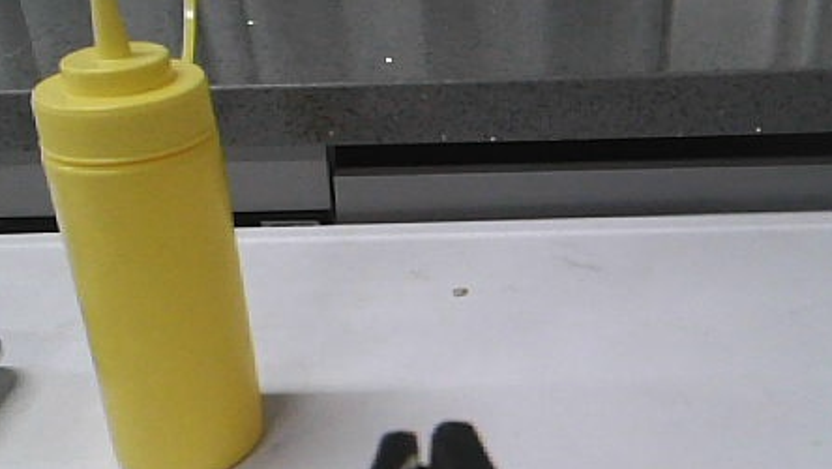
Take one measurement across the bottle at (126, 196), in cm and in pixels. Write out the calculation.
True span ≈ 6.2 cm
Edge pixels: (53, 205), (228, 184)
Span in the image = √((228 − 53)² + (205 − 184)²) = 176 px
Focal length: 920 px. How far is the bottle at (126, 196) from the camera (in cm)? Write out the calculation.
Distance = focal length × true span ÷ span in the image = 920 × 6.2 ÷ 176 = 32.4 cm
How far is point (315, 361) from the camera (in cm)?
46.1
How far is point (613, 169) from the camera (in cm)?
59.2
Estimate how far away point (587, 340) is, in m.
0.47
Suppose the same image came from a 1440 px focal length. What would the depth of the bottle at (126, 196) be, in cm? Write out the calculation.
Distance = focal length × true span ÷ span in the image = 1440 × 6.2 ÷ 176 = 50.7 cm
